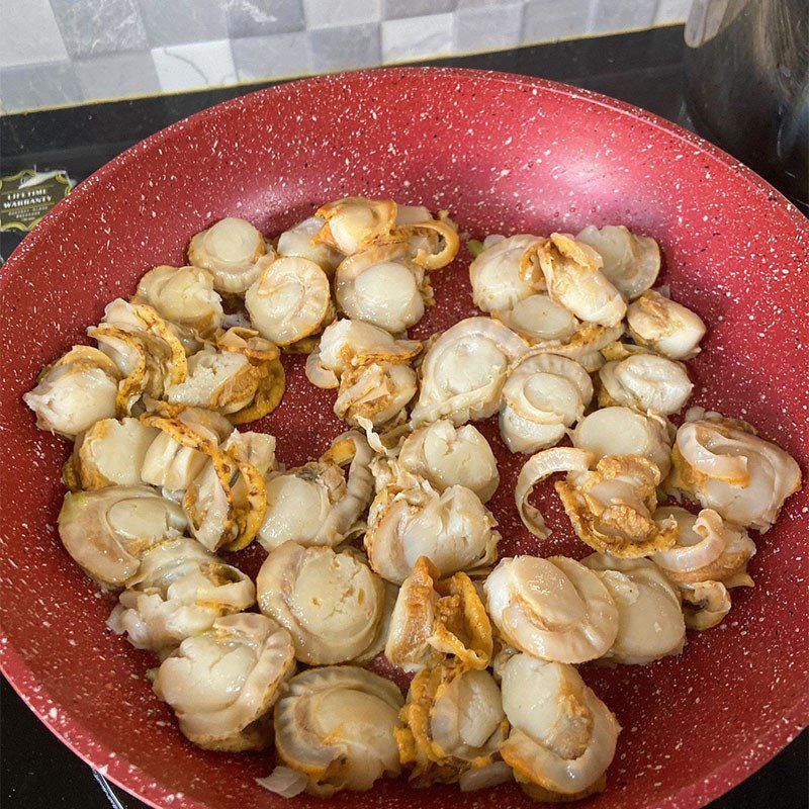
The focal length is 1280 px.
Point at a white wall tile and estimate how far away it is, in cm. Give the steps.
Location: (194, 66)
Edges: (155, 68), (233, 63)
Span in the image = √((233 - 155)² + (68 - 63)²) = 78 px
Real span ≈ 4.3 cm
Distance from the camera = focal length · real span / span in the image = 1280 · 4.3 / 78 = 70.6 cm
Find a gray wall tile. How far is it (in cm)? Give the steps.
Location: (117, 75)
Edges: (77, 76), (157, 74)
Span in the image = √((157 - 77)² + (76 - 74)²) = 80 px
Real span ≈ 4.4 cm
Distance from the camera = focal length · real span / span in the image = 1280 · 4.4 / 80 = 70.4 cm
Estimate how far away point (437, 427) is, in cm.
58.7
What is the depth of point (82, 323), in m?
0.604
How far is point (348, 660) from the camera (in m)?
0.546
